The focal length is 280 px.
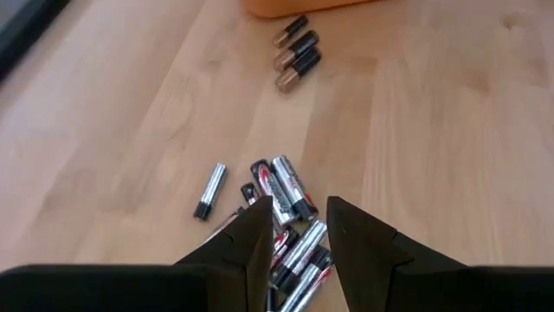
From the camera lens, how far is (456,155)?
0.207m

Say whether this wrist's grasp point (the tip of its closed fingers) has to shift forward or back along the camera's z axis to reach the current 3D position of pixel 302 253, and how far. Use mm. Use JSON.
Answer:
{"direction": "forward", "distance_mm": 64}

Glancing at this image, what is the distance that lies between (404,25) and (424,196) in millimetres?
169

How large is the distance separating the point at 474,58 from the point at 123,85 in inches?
12.50

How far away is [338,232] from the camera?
90 millimetres

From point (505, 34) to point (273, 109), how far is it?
0.735ft

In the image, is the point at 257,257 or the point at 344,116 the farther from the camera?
the point at 344,116

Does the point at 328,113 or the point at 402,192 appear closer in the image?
the point at 402,192

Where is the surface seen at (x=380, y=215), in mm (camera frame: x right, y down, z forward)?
(69, 38, 192)

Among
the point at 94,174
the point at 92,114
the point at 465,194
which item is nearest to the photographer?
the point at 465,194

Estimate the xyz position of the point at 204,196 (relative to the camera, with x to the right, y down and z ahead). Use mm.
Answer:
(-53, 26, 198)

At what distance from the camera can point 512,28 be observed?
256 millimetres

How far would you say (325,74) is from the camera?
24.6cm

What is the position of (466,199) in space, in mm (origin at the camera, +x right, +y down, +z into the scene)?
(129, 28, 192)

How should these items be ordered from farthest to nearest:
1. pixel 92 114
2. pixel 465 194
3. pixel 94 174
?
pixel 92 114 → pixel 94 174 → pixel 465 194

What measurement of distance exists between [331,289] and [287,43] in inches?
8.32

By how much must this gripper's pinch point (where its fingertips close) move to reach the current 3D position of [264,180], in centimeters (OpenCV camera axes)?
(-2.0, -0.4, 8.6)

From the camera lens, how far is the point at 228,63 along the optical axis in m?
0.260

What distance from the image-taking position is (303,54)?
244mm

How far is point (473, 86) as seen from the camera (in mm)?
232

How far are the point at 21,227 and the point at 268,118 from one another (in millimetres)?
203

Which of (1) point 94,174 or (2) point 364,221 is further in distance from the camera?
(1) point 94,174

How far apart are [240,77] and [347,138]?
110mm

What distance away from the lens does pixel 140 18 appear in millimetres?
296

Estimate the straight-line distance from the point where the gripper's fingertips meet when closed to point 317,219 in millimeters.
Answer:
86

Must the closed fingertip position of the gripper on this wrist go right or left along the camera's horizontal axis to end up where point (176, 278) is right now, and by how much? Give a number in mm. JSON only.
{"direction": "left", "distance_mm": 23}

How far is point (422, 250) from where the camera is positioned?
64 millimetres
